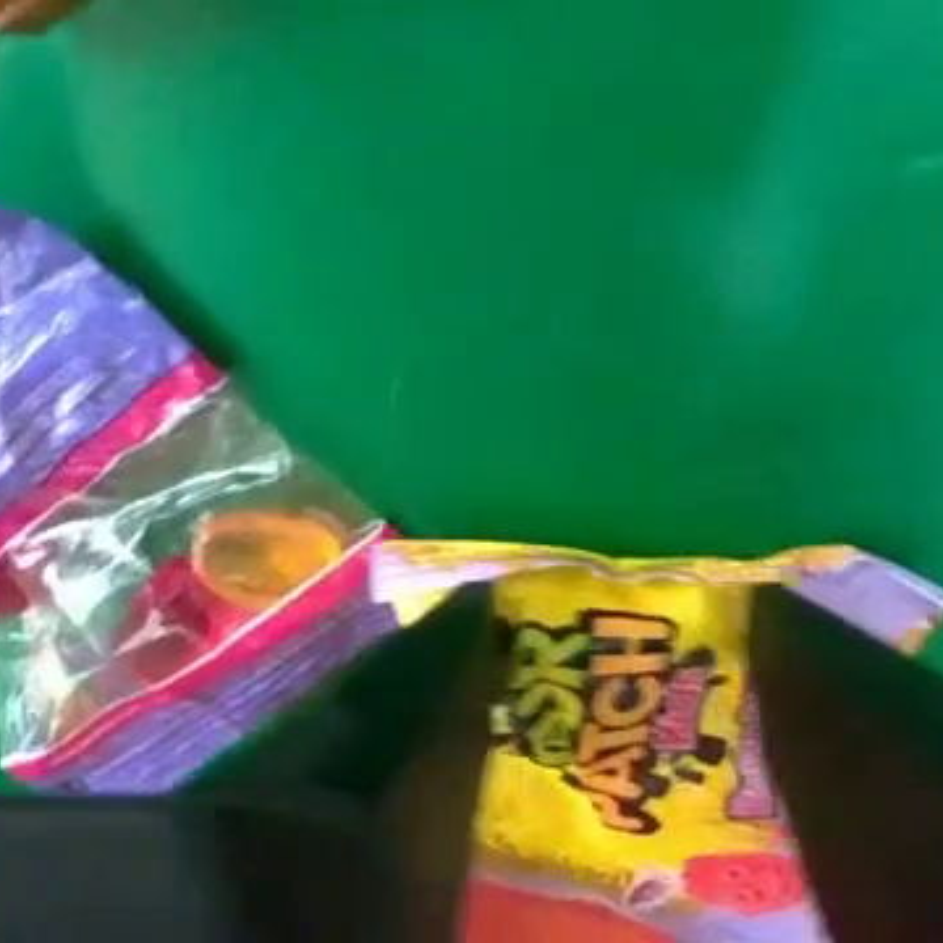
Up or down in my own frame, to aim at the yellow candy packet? down
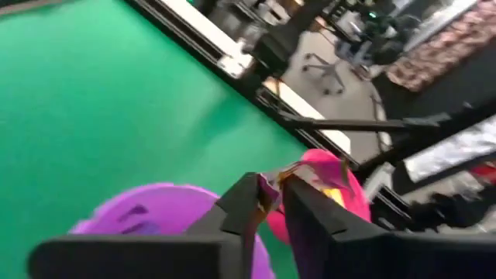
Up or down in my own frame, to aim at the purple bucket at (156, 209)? down
